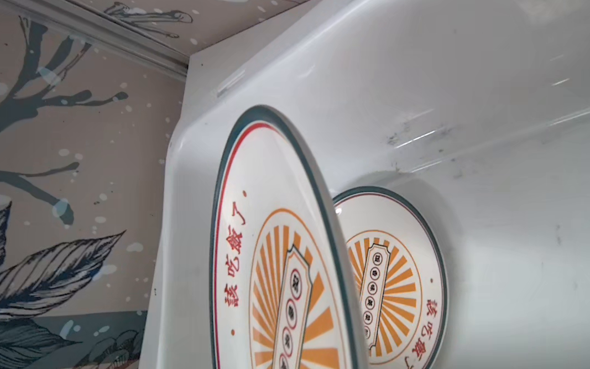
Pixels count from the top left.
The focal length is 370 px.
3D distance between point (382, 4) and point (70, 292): 716 millimetres
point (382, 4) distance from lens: 206 millimetres
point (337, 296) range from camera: 93 millimetres
